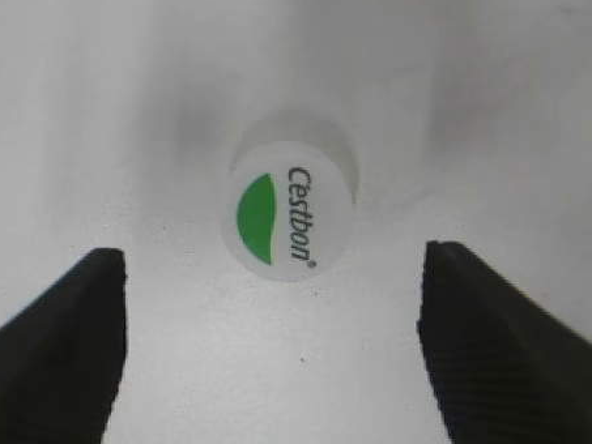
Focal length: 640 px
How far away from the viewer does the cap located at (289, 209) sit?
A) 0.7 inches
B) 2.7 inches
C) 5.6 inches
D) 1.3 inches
C
